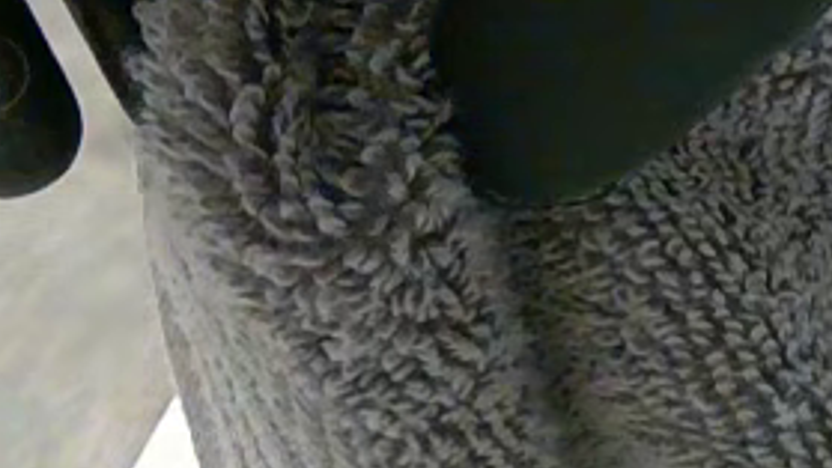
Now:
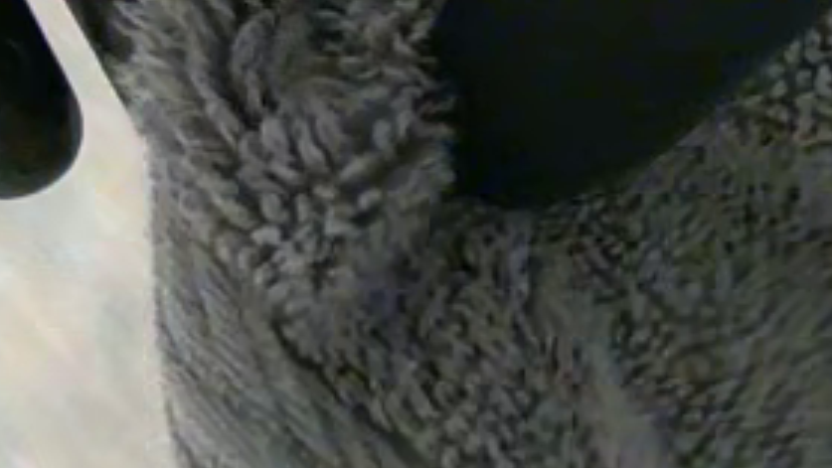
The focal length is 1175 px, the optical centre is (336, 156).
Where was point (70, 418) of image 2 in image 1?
out of view
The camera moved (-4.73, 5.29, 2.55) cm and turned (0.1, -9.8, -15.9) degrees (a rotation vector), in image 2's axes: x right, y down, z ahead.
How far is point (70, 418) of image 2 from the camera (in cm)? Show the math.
Same point in image 1: out of view, so can't triangulate
Depth: about 61.0 cm
